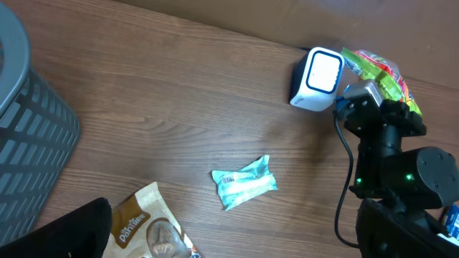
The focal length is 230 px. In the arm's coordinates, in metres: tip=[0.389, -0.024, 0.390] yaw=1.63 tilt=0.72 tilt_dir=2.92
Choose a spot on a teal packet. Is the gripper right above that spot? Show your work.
Teal packet: pixel (242, 183)
Going straight down, the gripper lands at: (183, 189)
Error right in the picture ≈ 0.120 m
Error up in the picture ≈ 0.012 m
Picture right, in the arm's axes = (cos(yaw), sin(yaw)) = (cos(1.63), sin(1.63)) = (-0.059, 0.998)
Picture up, in the arm's axes = (-sin(yaw), cos(yaw)) = (-0.998, -0.059)
Move = error right × picture right + error up × picture up = 0.120 × (-0.059, 0.998) + 0.012 × (-0.998, -0.059) = (-0.019, 0.119) m
New position = tip + move = (0.389, -0.024) + (-0.019, 0.119) = (0.370, 0.095) m
Distance to move = √((-0.019)² + 0.119²) = 0.121 m
Lined up (within 0.02 m)? 0.121 ≥ 0.02, so no
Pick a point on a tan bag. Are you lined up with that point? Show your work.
Tan bag: pixel (147, 236)
Going straight down, the gripper lands at: (183, 189)
Error right in the picture ≈ -0.061 m
Error up in the picture ≈ -0.081 m
Picture right, in the arm's axes = (cos(yaw), sin(yaw)) = (cos(1.63), sin(1.63)) = (-0.059, 0.998)
Picture up, in the arm's axes = (-sin(yaw), cos(yaw)) = (-0.998, -0.059)
Move = error right × picture right + error up × picture up = -0.061 × (-0.059, 0.998) + (-0.081) × (-0.998, -0.059) = (0.084, -0.056) m
New position = tip + move = (0.389, -0.024) + (0.084, -0.056) = (0.473, -0.080) m
Distance to move = √(0.084² + (-0.056)²) = 0.101 m
Lined up (within 0.02 m)? 0.101 ≥ 0.02, so no
